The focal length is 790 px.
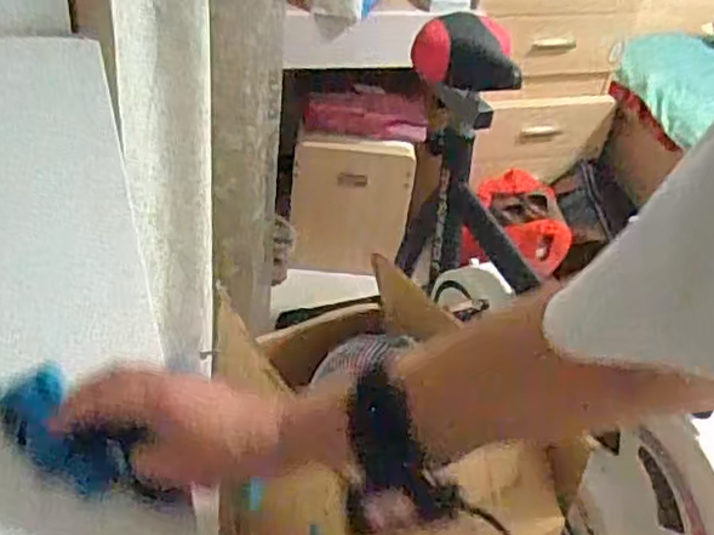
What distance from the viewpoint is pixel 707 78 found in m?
2.211

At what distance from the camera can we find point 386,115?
6.237 feet

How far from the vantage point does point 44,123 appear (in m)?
1.122

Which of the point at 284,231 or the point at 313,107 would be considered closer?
the point at 313,107

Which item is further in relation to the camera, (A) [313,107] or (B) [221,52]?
(A) [313,107]

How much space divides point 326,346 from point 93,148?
1.500 feet

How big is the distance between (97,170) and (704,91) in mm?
1708

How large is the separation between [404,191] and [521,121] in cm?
44.1

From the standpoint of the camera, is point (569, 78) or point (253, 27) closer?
point (253, 27)

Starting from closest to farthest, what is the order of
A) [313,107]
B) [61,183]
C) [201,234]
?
[61,183] → [201,234] → [313,107]

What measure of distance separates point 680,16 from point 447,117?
1289 mm

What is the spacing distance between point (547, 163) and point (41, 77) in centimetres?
157.4

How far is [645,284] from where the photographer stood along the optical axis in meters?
0.318

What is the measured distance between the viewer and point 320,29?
1.741 meters

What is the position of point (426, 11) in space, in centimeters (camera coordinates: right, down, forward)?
(15.9, -59.0, 182.5)

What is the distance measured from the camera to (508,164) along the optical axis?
228.2 centimetres

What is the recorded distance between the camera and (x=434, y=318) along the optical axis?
1.177m

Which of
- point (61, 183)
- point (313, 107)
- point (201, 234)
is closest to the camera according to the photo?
point (61, 183)

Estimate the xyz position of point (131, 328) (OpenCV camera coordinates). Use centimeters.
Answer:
(-40.2, 10.8, 140.8)

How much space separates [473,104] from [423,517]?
1087 millimetres

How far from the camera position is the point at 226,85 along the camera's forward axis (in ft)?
4.187

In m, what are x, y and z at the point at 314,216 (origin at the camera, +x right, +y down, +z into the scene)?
(-0.109, -0.131, 2.031)

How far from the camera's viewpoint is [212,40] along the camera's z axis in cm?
120.2
